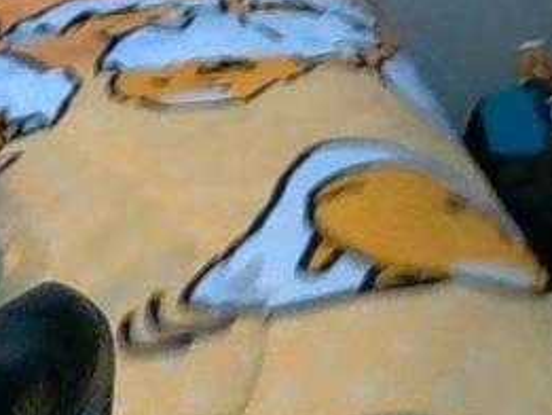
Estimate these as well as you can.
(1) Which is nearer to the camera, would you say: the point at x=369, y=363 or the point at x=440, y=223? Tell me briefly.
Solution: the point at x=369, y=363
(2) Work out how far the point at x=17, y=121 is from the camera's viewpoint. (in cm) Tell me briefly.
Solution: 49.8 centimetres or so.
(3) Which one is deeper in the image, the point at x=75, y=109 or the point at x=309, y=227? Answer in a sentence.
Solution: I'd go with the point at x=75, y=109.
